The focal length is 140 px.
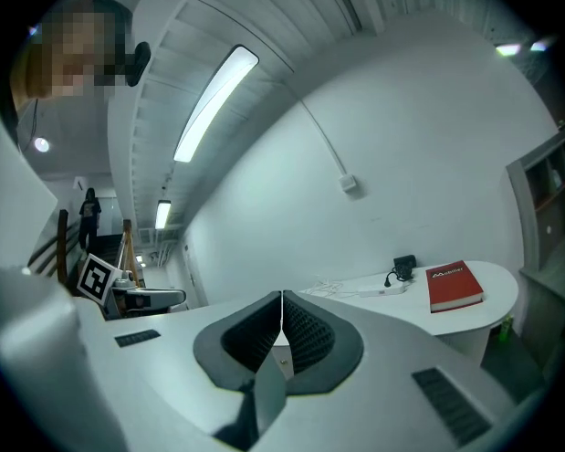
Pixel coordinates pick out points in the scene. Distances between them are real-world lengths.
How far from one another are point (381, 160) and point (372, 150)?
0.270 feet

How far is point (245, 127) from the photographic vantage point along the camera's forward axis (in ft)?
4.217

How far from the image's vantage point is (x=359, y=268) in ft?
2.547

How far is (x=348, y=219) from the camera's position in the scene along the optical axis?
0.803 m

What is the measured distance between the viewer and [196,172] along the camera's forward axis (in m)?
1.777

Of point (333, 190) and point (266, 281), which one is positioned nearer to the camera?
point (333, 190)

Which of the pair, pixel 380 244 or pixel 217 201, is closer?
pixel 380 244

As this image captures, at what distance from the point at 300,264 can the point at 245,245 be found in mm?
651

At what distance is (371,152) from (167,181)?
96.27 inches

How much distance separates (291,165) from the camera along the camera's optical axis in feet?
3.300

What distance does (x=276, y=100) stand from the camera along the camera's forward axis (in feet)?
3.369

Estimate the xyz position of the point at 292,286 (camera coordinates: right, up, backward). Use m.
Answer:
(0.083, -0.501, -1.090)

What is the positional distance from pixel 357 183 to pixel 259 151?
91.2 cm

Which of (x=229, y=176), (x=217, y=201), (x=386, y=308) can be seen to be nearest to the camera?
(x=386, y=308)

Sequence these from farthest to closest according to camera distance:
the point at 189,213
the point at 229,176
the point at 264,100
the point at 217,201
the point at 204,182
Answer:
1. the point at 189,213
2. the point at 204,182
3. the point at 217,201
4. the point at 229,176
5. the point at 264,100

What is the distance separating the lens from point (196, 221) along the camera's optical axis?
220.6cm

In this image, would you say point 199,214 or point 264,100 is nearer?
point 264,100

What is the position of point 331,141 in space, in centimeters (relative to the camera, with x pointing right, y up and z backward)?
(32.9, 56.6, -80.4)

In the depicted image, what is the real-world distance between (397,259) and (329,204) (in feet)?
1.718

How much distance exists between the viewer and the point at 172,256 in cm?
393.2

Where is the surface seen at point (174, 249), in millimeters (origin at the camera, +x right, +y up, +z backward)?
(-3358, -749, -3641)

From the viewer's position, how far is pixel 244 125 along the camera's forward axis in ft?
4.268

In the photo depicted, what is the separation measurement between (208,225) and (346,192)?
6.190 ft
